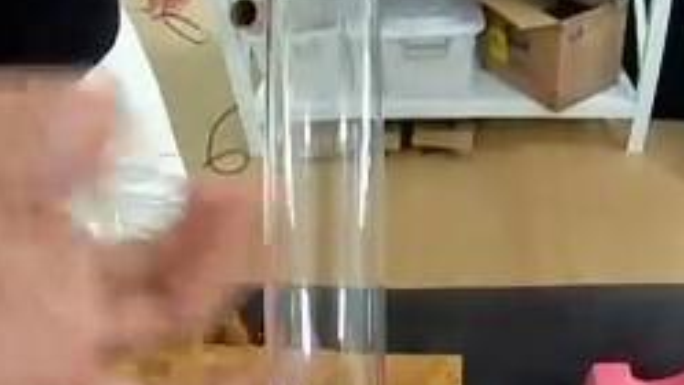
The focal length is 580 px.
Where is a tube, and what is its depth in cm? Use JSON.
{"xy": [320, 119], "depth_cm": 12.3}
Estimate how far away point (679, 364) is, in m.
0.295
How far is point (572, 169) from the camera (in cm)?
152.7
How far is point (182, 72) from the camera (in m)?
2.229
